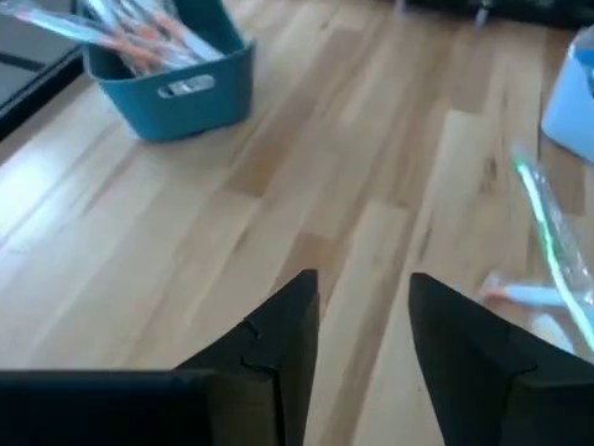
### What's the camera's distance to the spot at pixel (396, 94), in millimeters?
Close to 431 millimeters.

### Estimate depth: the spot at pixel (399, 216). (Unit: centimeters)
33.5 centimeters.

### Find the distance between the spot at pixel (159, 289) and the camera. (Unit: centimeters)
Depth: 31.2 centimeters.

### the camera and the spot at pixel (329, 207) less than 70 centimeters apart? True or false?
True.

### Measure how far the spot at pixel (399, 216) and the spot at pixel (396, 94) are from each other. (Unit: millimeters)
Around 166 millimeters.

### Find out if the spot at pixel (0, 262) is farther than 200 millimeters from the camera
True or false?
True.

